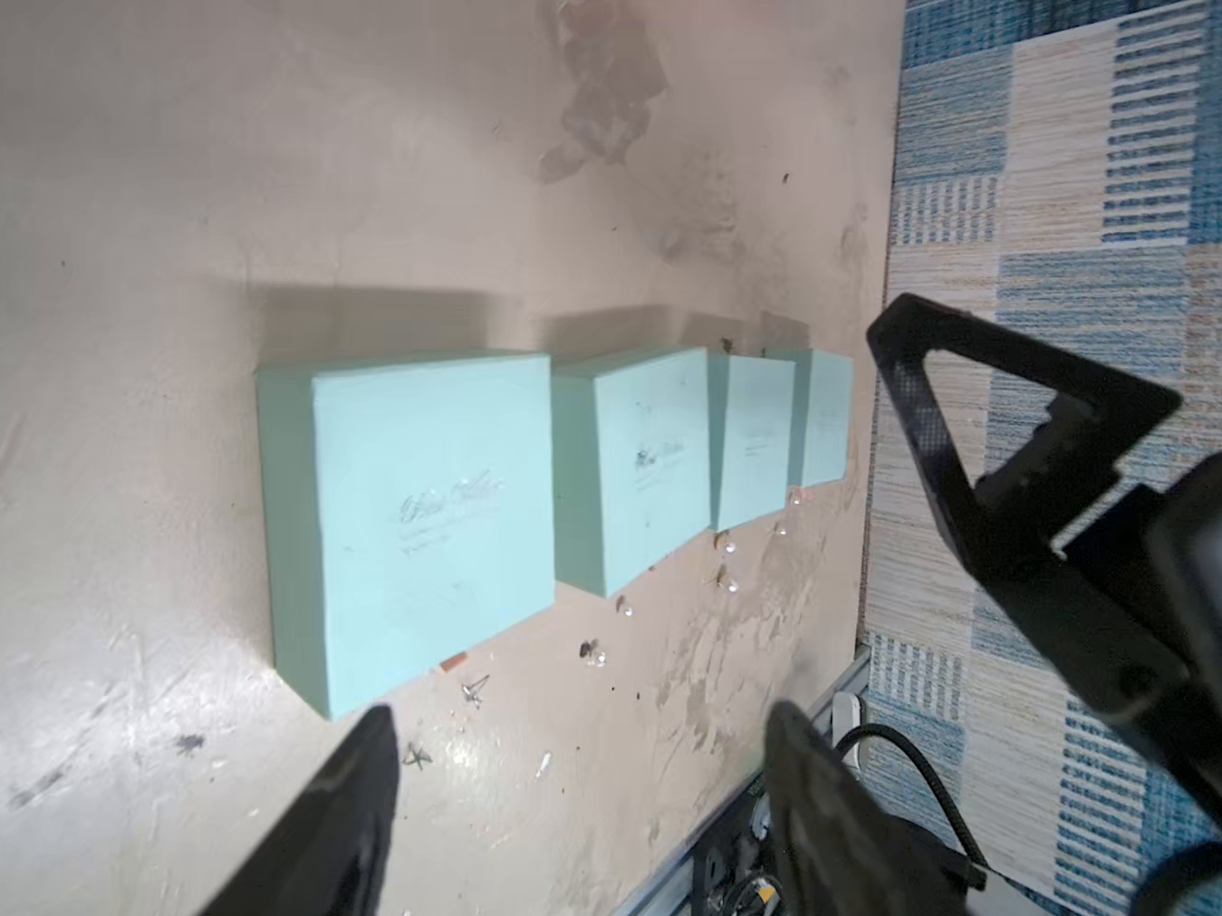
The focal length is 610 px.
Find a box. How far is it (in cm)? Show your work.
Position in the image: (407, 472)
Edge pixels: (401, 362), (422, 673)
Size in pixels = sqrt((422 - 401)^2 + (673 - 362)^2) = 312 px
Physical size ≈ 9.1 cm
Depth = focal length * physical size / size in pixels = 610 * 9.1 / 312 = 17.8 cm
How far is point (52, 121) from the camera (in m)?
0.14
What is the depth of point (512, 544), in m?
0.21
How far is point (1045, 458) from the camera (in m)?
0.17
